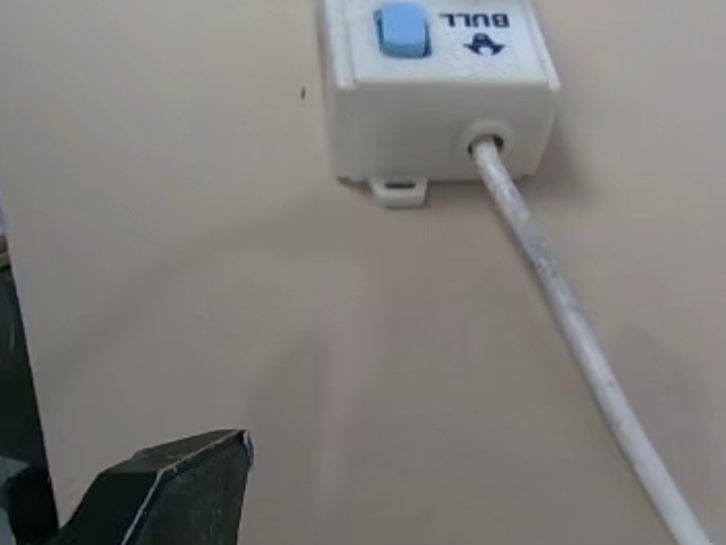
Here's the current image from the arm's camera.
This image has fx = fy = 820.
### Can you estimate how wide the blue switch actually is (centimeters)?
1.4 centimetres.

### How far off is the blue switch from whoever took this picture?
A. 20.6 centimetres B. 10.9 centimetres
A

